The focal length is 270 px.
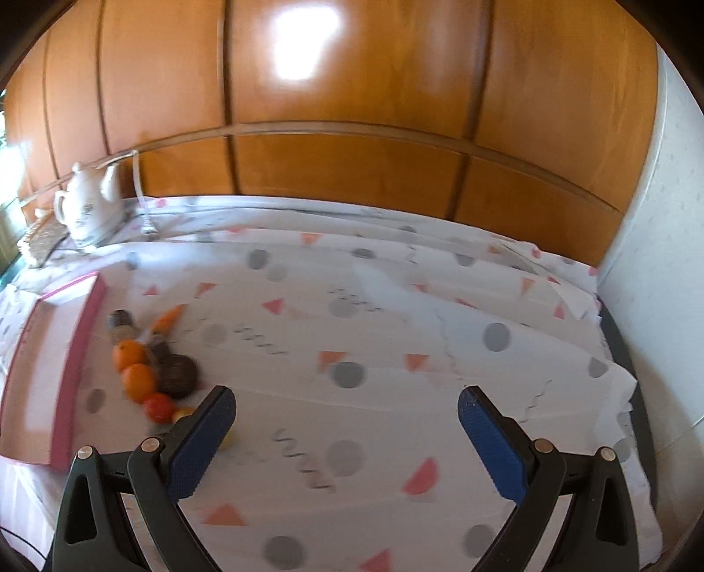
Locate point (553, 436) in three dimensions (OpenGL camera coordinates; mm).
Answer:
(216, -134, -195)

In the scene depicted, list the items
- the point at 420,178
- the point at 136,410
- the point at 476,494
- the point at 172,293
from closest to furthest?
1. the point at 476,494
2. the point at 136,410
3. the point at 172,293
4. the point at 420,178

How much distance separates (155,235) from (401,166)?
440 millimetres

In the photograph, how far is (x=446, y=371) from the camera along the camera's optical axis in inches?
10.01

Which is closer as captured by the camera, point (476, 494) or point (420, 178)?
point (476, 494)

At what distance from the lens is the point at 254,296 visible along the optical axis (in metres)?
0.31

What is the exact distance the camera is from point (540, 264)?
1.162 ft

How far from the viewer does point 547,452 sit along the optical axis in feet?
0.18

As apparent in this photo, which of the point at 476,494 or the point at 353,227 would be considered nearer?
the point at 476,494

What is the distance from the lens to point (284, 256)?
35.1 cm

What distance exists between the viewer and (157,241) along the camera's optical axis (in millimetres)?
340

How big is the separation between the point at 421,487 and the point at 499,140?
0.45 meters

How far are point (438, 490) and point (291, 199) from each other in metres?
0.45

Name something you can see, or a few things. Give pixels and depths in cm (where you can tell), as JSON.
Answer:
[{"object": "dark fruit", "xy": [177, 375], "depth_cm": 20.8}, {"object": "red fruit", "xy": [159, 407], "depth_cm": 18.3}, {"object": "tray", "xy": [77, 365]}]

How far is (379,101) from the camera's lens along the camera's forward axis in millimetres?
306

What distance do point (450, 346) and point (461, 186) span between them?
269 mm

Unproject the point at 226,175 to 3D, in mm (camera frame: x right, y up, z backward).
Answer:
(-220, 245, -424)

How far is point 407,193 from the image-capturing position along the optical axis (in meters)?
0.41
